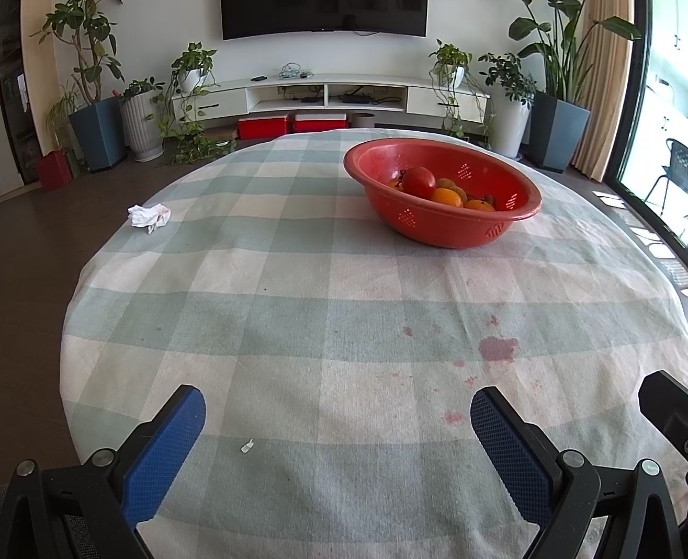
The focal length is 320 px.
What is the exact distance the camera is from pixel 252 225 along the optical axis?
0.304m

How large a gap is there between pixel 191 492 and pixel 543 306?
0.279 meters

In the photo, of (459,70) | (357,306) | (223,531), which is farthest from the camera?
(459,70)

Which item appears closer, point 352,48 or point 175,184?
point 175,184

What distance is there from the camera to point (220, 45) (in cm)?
167.0

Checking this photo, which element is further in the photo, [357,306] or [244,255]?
[244,255]

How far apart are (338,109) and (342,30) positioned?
22.71 inches

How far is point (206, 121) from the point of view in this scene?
191.5 cm

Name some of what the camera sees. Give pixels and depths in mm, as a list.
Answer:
- crumpled white tissue [149, 217]: 294 mm
- small white scrap [247, 447]: 147 mm
- green-and-white checked cloth [295, 302]: 231 mm
- red colander bowl [452, 224]: 245 mm
- red tomato [418, 180]: 286 mm

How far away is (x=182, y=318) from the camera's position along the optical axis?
21.3 centimetres

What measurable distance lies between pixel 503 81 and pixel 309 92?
1.299 m

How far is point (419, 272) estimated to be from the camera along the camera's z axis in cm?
26.0

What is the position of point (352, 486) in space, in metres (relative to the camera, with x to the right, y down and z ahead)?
(0.005, 0.100, 0.134)

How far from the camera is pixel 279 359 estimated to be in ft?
0.631

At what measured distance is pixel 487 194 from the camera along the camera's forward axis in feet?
1.103

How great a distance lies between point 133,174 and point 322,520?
2.244 metres

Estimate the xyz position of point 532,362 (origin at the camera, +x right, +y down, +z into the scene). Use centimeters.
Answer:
(13.1, 5.6, 19.1)

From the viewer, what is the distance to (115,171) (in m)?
1.796
